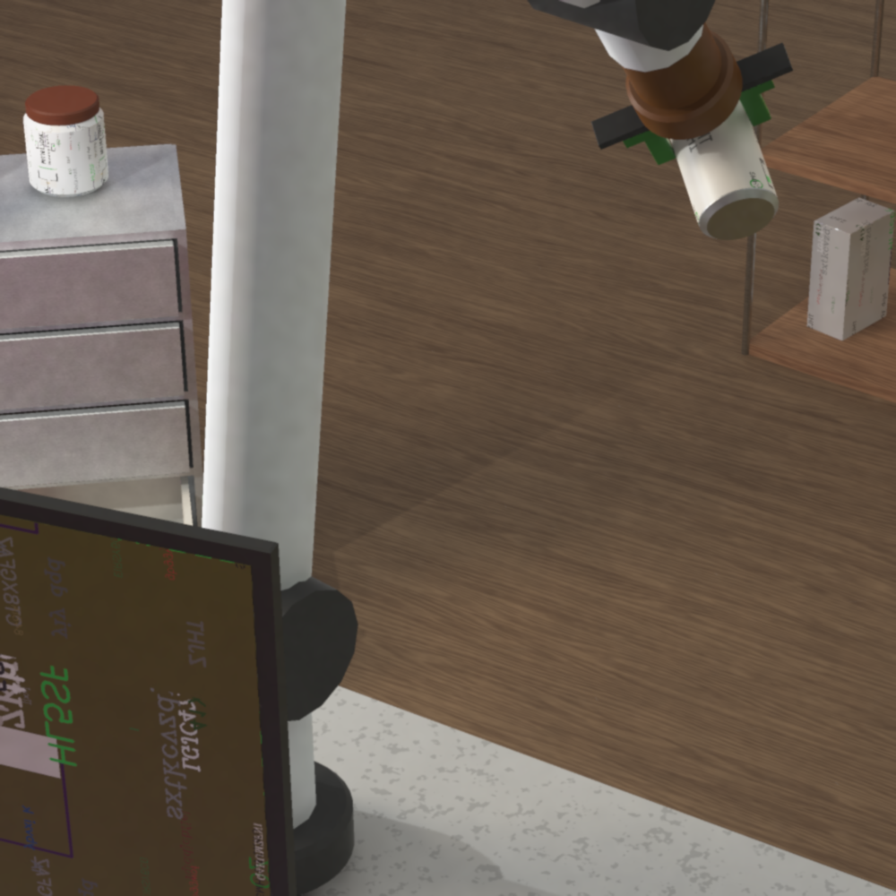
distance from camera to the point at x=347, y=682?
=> 2.94 metres
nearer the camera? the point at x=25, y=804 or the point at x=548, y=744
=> the point at x=25, y=804
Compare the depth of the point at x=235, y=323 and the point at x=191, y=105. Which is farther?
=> the point at x=191, y=105
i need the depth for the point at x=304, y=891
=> 1.59 metres
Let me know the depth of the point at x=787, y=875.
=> 1.60 metres
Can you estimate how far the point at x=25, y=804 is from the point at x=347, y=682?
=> 1.76 metres
